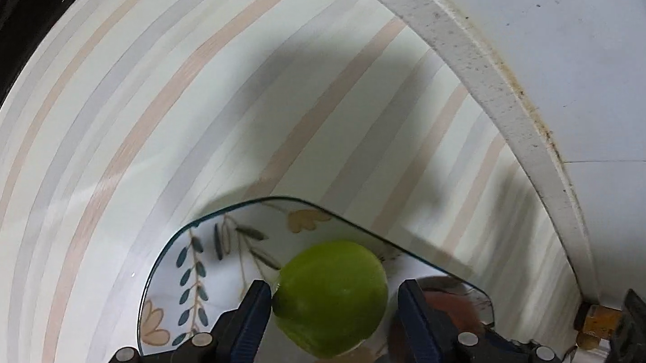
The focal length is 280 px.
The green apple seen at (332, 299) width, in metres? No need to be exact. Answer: 0.06 metres.
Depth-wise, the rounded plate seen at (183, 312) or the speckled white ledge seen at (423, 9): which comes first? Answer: The rounded plate.
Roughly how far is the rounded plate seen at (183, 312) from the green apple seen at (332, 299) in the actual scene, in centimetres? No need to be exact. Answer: 9 centimetres.
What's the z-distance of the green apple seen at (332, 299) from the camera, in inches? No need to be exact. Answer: 5 inches.
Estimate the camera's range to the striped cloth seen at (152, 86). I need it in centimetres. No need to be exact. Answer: 13 centimetres.
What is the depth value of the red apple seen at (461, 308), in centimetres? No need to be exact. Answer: 16 centimetres.
